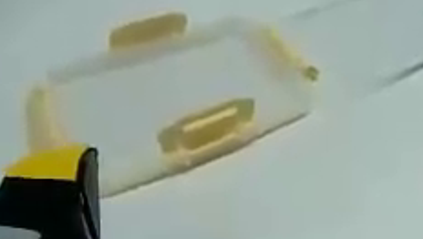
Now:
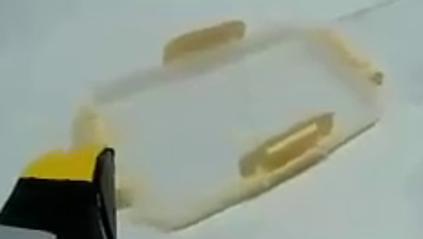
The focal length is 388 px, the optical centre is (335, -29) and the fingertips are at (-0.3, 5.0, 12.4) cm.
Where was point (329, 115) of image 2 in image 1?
[250, 101]
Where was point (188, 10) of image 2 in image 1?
[142, 5]
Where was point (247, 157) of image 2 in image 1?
[164, 133]
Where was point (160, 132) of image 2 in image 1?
[100, 111]
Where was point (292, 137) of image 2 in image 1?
[210, 118]
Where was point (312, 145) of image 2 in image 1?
[233, 128]
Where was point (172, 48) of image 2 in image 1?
[118, 35]
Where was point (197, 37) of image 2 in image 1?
[142, 27]
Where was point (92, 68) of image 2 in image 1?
[49, 53]
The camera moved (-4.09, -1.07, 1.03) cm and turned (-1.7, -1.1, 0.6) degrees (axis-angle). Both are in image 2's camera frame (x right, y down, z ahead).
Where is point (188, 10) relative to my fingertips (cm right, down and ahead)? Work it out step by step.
Same point in image 1: (142, 5)
Lens distortion: too large to triangulate
Estimated depth ≈ 31.5 cm
Right of the camera ≈ -12.6 cm
Down from the camera ≈ 3.3 cm
Offset = (right, down, depth) - fingertips = (-12.6, 3.3, 31.5) - (-0.3, 5.0, 12.4) = (-12.3, -1.7, 19.1) cm
Between the fingers? no
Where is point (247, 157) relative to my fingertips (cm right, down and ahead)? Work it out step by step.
Same point in image 1: (164, 133)
Lens distortion: too large to triangulate
Estimated depth ≈ 17.2 cm
Right of the camera ≈ -4.3 cm
Down from the camera ≈ 9.2 cm
Offset = (right, down, depth) - fingertips = (-4.3, 9.2, 17.2) - (-0.3, 5.0, 12.4) = (-4.0, 4.2, 4.8) cm
Between the fingers? no
